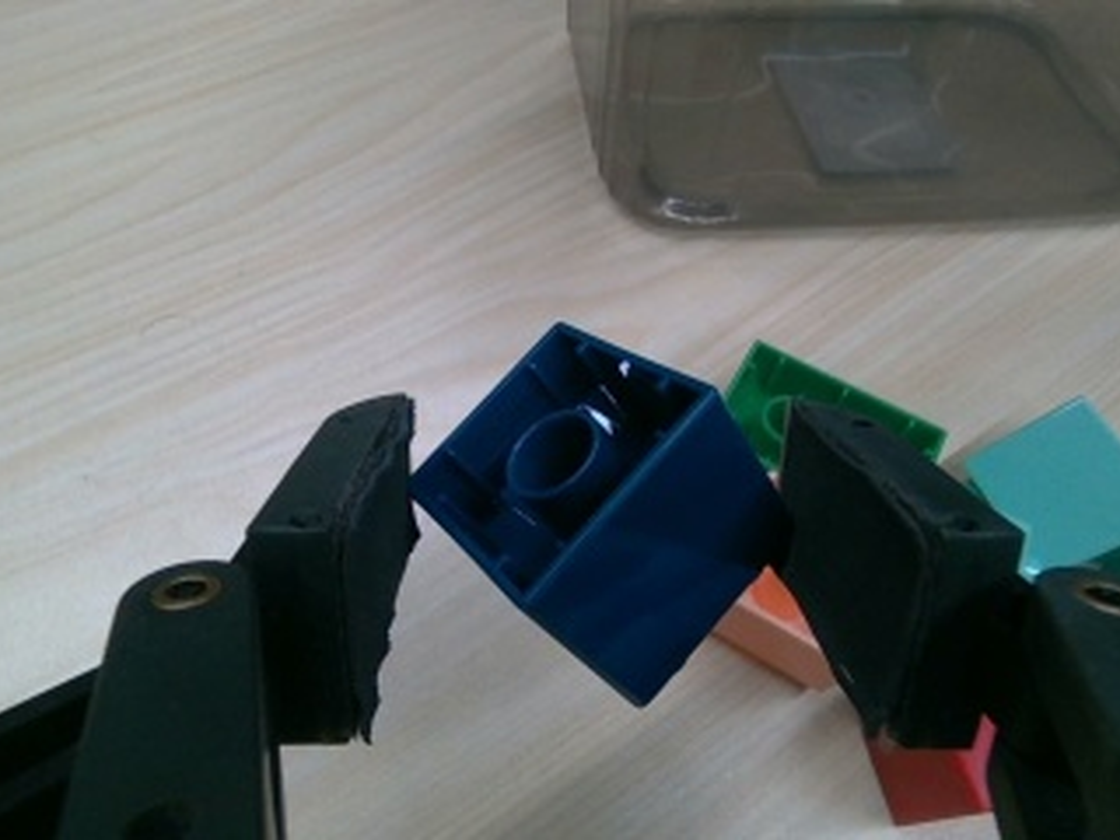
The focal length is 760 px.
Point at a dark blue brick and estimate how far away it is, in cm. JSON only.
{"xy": [603, 509], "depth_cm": 8.5}
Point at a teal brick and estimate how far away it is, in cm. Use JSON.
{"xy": [1079, 481], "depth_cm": 16.7}
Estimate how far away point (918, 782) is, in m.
0.144
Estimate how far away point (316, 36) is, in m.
0.283
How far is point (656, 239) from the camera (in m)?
0.234
